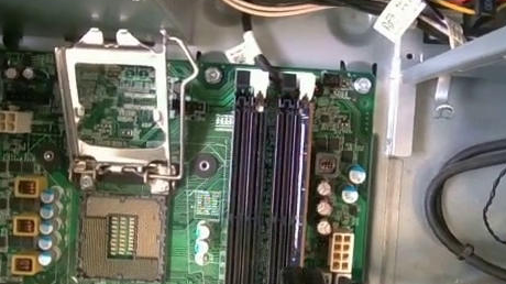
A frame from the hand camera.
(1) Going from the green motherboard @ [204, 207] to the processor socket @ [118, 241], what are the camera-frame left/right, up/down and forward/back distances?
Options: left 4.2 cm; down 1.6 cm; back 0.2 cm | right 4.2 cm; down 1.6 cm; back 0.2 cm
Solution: left 4.2 cm; down 1.6 cm; back 0.2 cm
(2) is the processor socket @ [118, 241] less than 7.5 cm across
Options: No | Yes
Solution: Yes
